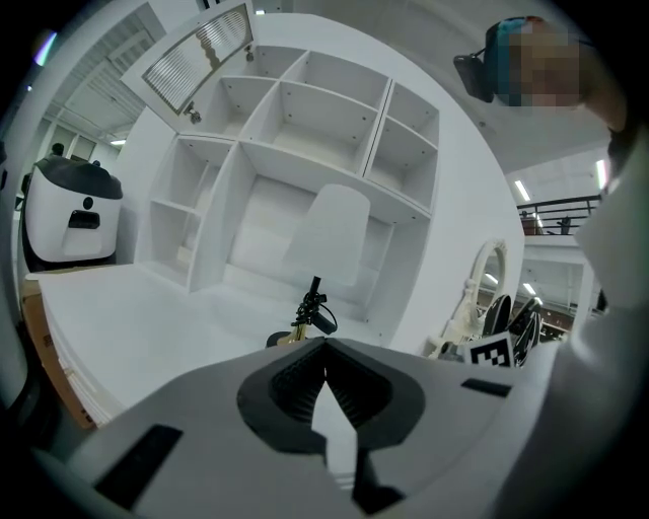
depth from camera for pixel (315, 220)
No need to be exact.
26 centimetres.

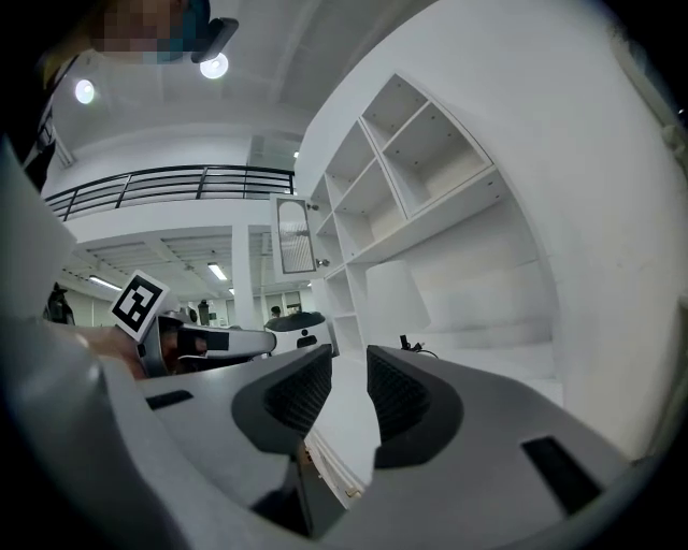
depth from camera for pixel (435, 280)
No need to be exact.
66 centimetres.

